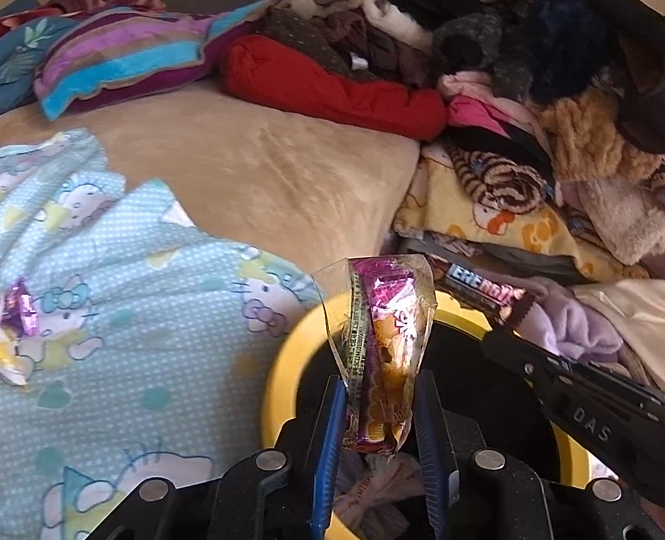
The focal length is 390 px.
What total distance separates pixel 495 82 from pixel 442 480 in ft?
2.76

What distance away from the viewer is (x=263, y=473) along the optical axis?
7.1 centimetres

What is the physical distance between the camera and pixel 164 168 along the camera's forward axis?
0.47m

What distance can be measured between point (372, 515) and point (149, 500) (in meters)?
0.41

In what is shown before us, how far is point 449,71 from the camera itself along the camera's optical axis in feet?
2.46

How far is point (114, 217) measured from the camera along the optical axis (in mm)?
316

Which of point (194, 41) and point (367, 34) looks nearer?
point (194, 41)

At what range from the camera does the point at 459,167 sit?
0.81 metres

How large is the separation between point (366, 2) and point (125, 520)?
0.99m

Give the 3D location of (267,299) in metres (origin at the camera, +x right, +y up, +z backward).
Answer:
(-0.057, -0.026, -0.333)

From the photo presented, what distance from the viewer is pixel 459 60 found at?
28.28 inches

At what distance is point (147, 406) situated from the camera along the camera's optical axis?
0.747 ft

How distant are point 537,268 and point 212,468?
2.657 ft

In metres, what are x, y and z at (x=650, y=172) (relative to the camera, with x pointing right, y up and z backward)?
(0.650, 0.222, -0.578)

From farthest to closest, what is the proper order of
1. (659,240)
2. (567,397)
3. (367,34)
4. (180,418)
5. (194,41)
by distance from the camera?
(367,34) → (194,41) → (659,240) → (180,418) → (567,397)

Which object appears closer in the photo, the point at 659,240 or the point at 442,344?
the point at 442,344

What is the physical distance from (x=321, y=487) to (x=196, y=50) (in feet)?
2.89

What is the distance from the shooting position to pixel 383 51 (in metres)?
0.81

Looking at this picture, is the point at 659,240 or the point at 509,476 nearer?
the point at 509,476

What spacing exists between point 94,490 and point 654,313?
3.016ft

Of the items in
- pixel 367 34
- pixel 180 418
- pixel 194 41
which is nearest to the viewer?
pixel 180 418

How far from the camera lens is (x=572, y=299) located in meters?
0.63

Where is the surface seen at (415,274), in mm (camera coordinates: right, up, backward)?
(26, -1, -121)
